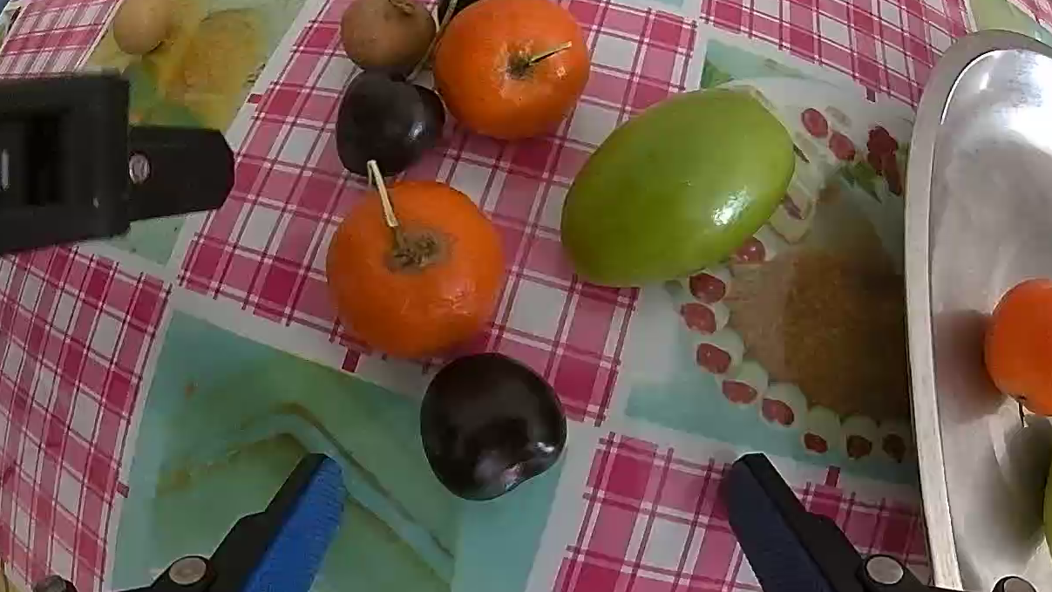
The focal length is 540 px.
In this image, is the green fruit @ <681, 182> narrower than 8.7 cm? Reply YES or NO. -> YES
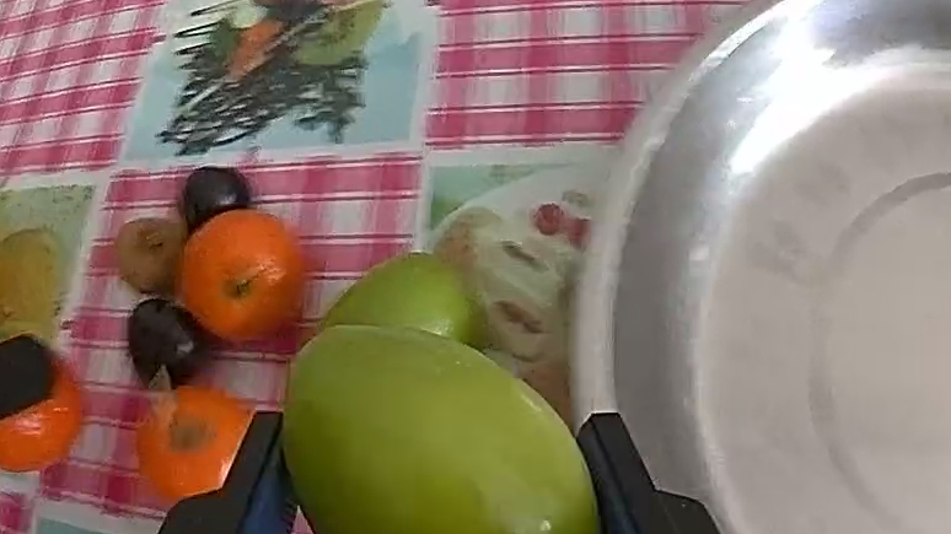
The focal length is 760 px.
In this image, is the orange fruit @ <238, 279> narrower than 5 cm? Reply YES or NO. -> YES
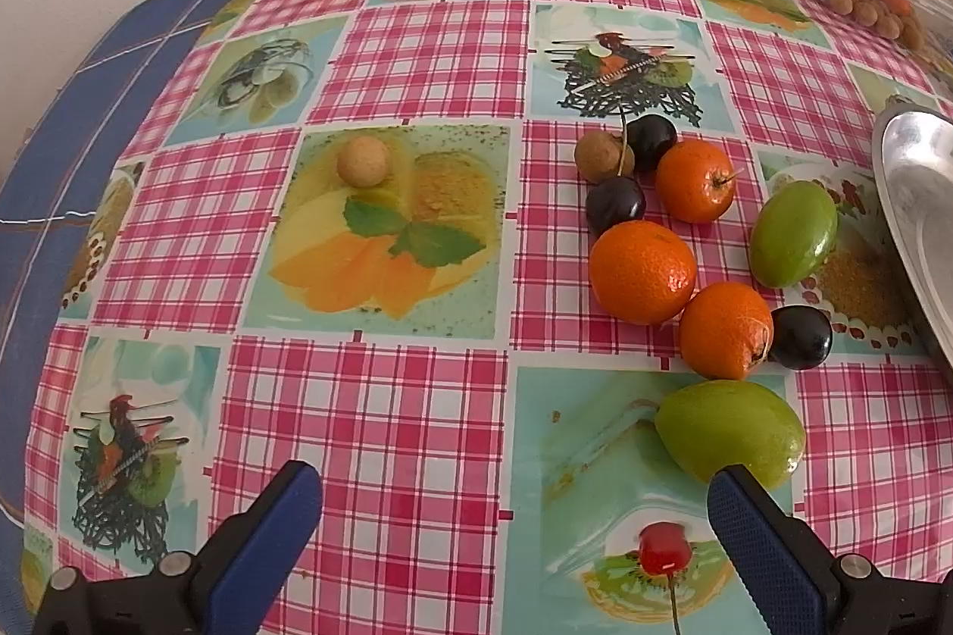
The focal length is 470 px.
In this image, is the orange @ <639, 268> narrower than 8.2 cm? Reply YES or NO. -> YES
